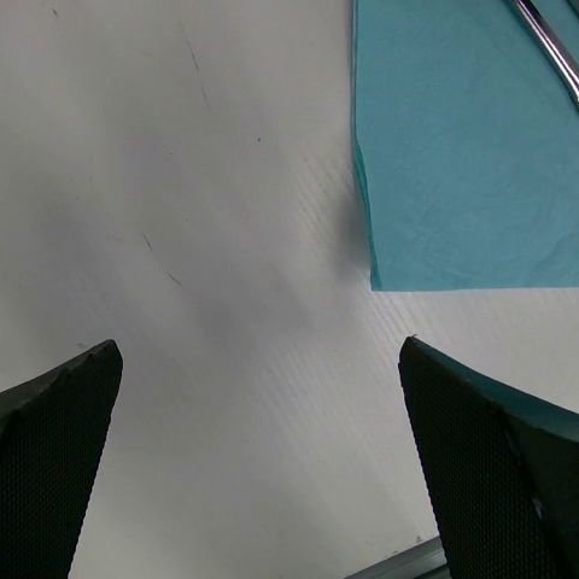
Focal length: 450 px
How much approach distance remains between the fingertips and the thin teal paper napkin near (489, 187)? Reply in plain English.
The forward distance from the fingertips along the gripper's pointing direction to the thin teal paper napkin is 2.7 inches.
left/right distance from the fingertips to the thin teal paper napkin
Reply in plain English.
The side offset from the fingertips to the thin teal paper napkin works out to 3.8 inches to the right.
